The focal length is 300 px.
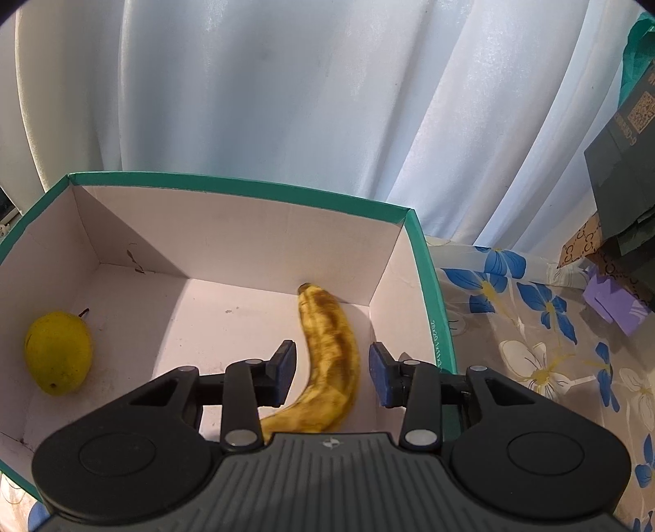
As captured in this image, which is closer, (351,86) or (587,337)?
(351,86)

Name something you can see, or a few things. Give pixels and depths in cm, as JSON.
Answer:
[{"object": "green-edged box", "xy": [245, 191], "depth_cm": 19.5}, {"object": "banana", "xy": [331, 359], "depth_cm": 20.0}]

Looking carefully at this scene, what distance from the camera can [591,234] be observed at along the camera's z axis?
0.736 feet

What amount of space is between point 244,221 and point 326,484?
7.64 inches

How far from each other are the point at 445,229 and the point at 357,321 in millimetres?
230

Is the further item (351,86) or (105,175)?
(351,86)

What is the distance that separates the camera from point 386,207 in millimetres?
200

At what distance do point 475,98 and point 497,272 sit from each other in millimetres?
208

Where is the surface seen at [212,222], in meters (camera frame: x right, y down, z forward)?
(-0.089, -0.040, 0.213)

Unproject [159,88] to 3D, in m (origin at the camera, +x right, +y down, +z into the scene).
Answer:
(-0.179, -0.195, 0.235)

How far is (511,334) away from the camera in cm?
28.2

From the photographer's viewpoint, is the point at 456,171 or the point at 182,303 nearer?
the point at 182,303

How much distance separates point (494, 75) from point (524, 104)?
52 mm

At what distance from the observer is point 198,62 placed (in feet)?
0.75

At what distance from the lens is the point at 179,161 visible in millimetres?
313

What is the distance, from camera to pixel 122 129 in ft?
0.84

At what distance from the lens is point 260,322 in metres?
0.24

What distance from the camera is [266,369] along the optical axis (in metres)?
0.10
